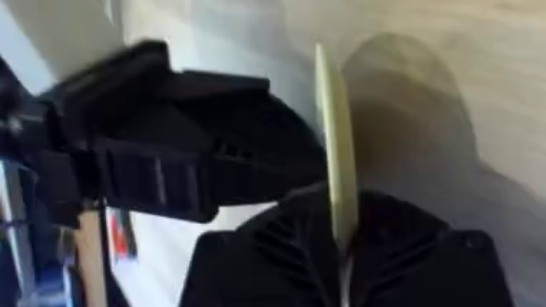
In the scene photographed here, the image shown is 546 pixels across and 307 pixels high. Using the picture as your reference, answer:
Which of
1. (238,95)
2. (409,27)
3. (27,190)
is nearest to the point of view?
(409,27)

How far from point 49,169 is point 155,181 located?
0.158 ft

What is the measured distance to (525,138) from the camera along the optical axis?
17.4 centimetres

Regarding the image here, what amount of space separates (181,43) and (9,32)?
0.713ft

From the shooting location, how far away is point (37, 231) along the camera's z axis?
7.567 ft

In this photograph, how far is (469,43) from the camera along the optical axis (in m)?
0.189

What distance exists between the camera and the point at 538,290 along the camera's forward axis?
0.177m

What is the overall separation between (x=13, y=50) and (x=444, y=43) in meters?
0.187

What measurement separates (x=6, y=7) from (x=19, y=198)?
2.209 meters

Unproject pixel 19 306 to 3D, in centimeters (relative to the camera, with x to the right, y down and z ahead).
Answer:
(-90.4, 55.1, 200.9)

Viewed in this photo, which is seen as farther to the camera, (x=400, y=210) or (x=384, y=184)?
(x=384, y=184)

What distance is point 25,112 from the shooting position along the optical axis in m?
0.238

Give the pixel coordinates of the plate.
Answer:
(333, 144)

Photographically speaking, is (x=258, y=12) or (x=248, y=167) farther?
(x=258, y=12)

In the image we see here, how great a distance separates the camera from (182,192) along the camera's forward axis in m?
0.234

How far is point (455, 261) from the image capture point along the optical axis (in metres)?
0.138

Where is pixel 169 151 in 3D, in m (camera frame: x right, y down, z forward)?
(-0.043, -0.001, 0.227)

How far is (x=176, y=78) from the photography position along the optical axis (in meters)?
0.289
